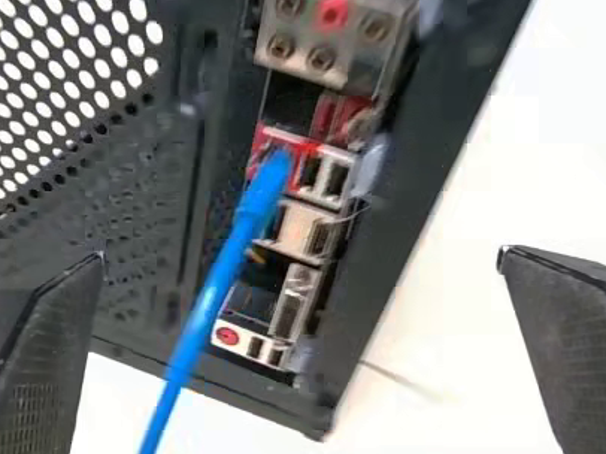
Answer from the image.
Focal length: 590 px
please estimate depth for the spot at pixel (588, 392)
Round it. About 0.08 m.
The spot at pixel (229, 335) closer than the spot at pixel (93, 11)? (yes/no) No.
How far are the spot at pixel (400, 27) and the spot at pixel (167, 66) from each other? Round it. About 0.06 m.
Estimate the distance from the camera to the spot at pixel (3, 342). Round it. About 0.07 m.
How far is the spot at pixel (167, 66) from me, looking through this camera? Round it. About 0.16 m.
